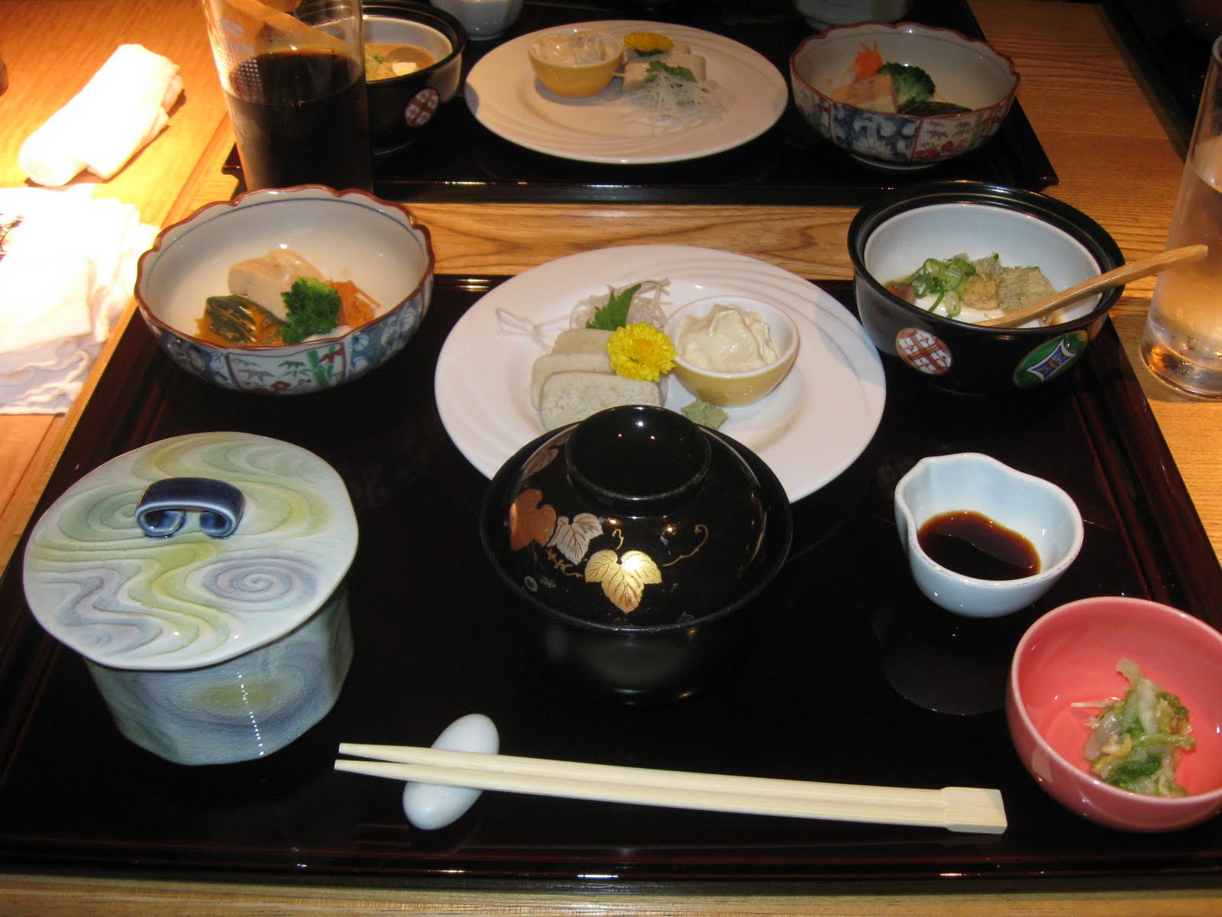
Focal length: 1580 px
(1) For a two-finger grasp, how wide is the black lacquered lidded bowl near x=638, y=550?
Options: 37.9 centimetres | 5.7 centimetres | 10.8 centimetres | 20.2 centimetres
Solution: 10.8 centimetres
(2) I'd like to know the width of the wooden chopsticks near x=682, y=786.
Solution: 1.2 centimetres.
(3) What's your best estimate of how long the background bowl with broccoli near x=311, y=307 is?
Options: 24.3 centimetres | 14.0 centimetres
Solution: 14.0 centimetres
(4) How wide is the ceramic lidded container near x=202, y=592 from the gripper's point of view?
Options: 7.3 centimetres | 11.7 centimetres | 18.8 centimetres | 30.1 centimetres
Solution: 11.7 centimetres
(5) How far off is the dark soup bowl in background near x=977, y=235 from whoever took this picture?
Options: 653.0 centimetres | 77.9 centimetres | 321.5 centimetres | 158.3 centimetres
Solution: 77.9 centimetres
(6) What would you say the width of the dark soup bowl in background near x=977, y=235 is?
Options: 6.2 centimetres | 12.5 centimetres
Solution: 12.5 centimetres
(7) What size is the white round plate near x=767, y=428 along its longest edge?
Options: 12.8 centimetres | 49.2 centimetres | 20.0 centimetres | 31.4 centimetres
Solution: 20.0 centimetres
